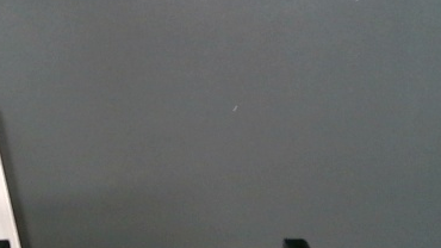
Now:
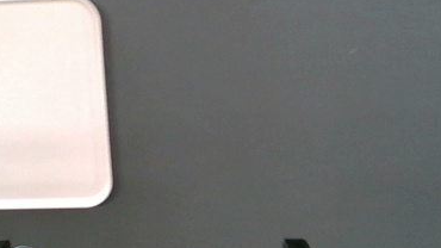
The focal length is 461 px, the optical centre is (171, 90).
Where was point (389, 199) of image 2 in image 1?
hidden
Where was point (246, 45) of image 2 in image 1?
[132, 117]
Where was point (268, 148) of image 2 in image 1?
[172, 213]
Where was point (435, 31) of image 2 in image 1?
[311, 78]
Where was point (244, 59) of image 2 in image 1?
[133, 130]
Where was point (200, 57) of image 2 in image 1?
[92, 135]
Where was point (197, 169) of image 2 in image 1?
[107, 243]
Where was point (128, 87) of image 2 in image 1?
[28, 172]
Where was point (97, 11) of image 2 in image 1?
out of view
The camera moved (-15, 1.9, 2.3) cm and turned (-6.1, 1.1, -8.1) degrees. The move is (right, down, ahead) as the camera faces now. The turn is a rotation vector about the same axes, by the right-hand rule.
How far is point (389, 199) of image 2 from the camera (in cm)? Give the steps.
Same point in image 1: hidden, so can't triangulate
Depth by eye: about 58.9 cm
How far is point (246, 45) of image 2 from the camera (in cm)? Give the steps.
Same point in image 1: (132, 117)
Lens distortion: small
With the camera's turn undone = (132, 117) rotated by (6.1, -1.1, 8.1) degrees = (123, 62)
Disparity in x = 123 - 246 = -123 px
Pixels from centre = 123 - 171 = -48 px
Depth = (focal length * move right - pixels from centre * move ahead) / disparity = (461 * (-15) - (-48) * 2.3) / (-123) = (-6915 - (-110.4)) / (-123) = -6804.6 / (-123) = 55.3 cm
